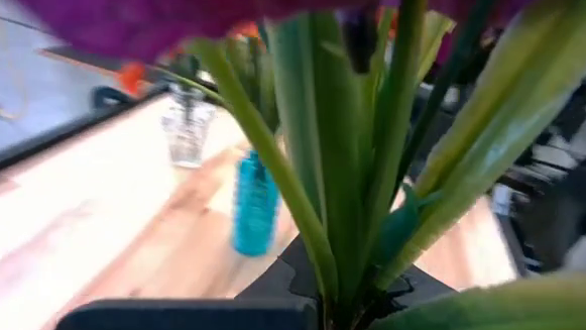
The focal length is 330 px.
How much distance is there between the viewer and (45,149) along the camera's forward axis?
513 millimetres

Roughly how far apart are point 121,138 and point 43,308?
328mm

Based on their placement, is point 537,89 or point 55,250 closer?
point 537,89

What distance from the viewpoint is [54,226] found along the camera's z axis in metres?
0.393

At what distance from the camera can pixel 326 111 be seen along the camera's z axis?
2.60 inches

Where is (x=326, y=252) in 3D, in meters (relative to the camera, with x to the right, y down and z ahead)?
(0.008, 0.020, 0.074)

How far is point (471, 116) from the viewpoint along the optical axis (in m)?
0.066

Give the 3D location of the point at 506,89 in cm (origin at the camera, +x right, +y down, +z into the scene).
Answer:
(4.1, -1.4, 6.1)

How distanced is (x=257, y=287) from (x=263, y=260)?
0.353 m

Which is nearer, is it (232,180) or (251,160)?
(251,160)

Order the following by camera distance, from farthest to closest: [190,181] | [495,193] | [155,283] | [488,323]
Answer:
[495,193] > [190,181] > [155,283] > [488,323]

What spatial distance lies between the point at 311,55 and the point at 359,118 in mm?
16

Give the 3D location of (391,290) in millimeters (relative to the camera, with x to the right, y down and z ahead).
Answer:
(19, 24, 60)

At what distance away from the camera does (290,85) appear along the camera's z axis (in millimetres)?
67

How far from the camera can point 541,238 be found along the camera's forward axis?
0.219 m

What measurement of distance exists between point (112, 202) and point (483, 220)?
0.584 meters

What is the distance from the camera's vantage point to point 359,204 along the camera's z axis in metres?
0.072

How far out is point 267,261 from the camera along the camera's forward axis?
1.314 ft

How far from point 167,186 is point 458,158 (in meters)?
0.480

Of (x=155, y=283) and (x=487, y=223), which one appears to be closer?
(x=155, y=283)

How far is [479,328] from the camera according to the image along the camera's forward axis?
0.035 meters

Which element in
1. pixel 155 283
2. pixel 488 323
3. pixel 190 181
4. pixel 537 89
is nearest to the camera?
pixel 488 323
